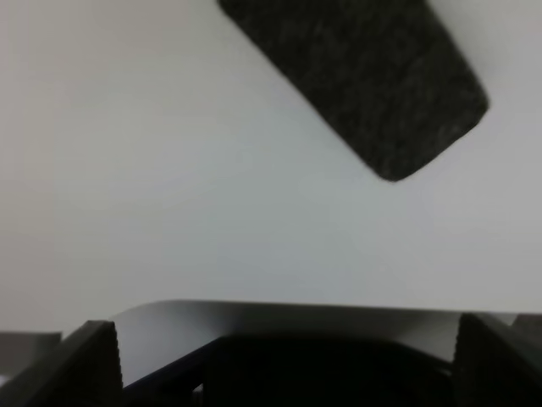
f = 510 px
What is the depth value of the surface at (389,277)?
Approximately 27.5 cm.
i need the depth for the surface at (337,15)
Approximately 17.2 cm.
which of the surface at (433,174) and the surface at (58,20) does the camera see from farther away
The surface at (433,174).
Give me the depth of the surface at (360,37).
Approximately 17.6 cm.
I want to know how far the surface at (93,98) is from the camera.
Approximately 20.6 cm.
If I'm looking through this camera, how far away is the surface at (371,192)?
Approximately 24.3 cm.
